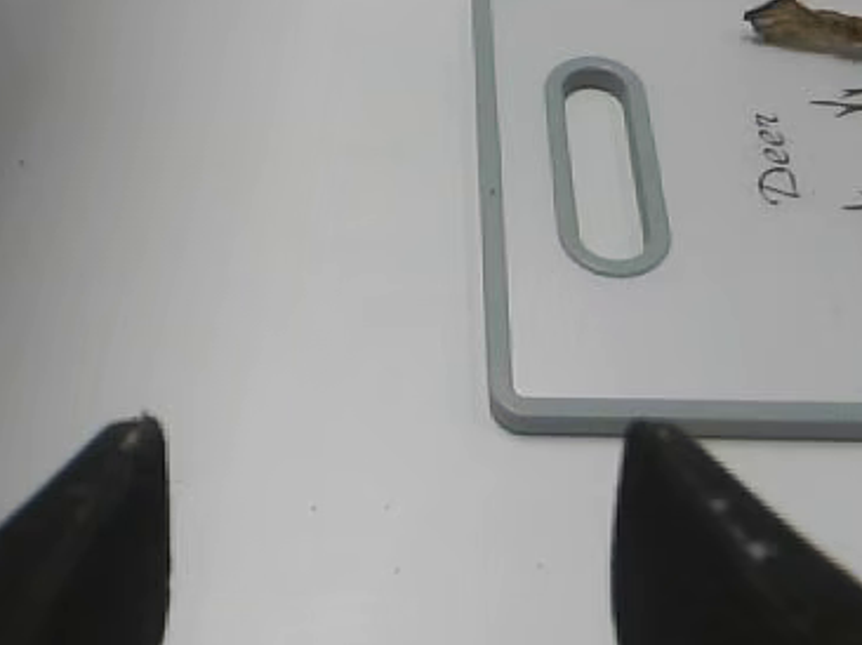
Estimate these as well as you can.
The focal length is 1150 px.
**Which way should the gripper drift, right or left, to steer clear of the grey handle? Format: JSON**
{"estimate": "left"}

**For someone standing in front of the camera and facing it, is the grey handle to their left or right? Format: JSON**
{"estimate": "left"}

